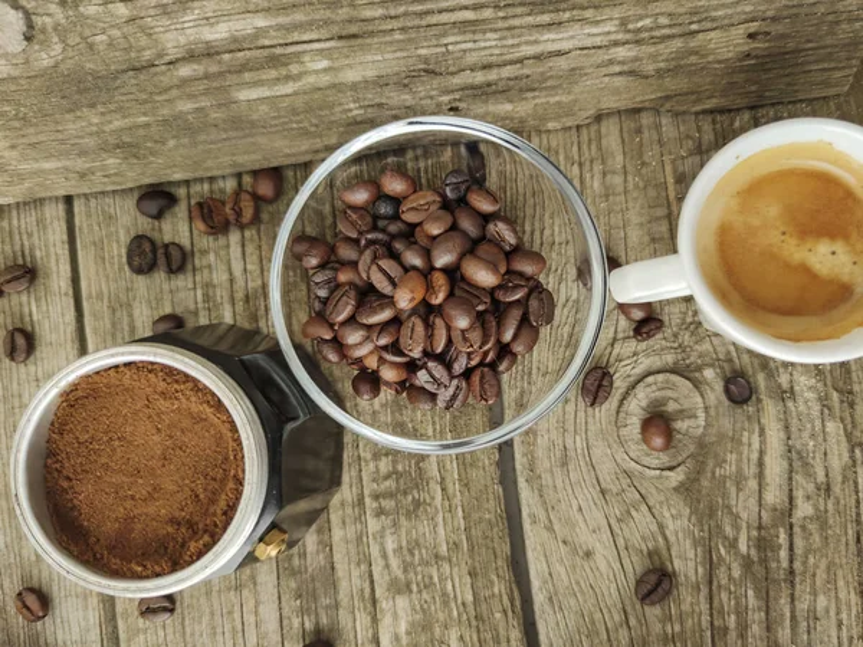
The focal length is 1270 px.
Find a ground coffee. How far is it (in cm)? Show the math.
Location: (143, 469)
Edge pixels: (134, 575), (148, 363)
Apparent size = √((148 − 134)² + (575 − 363)²) = 212 px
Real size ≈ 5.5 cm
Depth = focal length × real size / apparent size = 1270 × 5.5 / 212 = 32.9 cm
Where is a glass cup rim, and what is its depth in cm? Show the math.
Location: (591, 258)
Edge pixels: (433, 117), (459, 450)
Apparent size = √((459 − 433)² + (450 − 117)²) = 334 px
Real size ≈ 8.9 cm
Depth = focal length × real size / apparent size = 1270 × 8.9 / 334 = 33.8 cm
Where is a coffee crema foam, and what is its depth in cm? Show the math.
Location: (788, 242)
Edge pixels: (783, 145), (793, 340)
Apparent size = √((793 − 783)² + (340 − 145)²) = 195 px
Real size ≈ 5.2 cm
Depth = focal length × real size / apparent size = 1270 × 5.2 / 195 = 33.9 cm
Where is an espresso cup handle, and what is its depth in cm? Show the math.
Location: (649, 281)
Edge pixels: (610, 286), (683, 275)
Apparent size = √((683 − 610)² + (286 − 275)²) = 74 px
Real size ≈ 1.9 cm
Depth = focal length × real size / apparent size = 1270 × 1.9 / 74 = 32.6 cm
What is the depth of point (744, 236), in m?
0.340
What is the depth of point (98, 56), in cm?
32.4
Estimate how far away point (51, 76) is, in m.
0.329
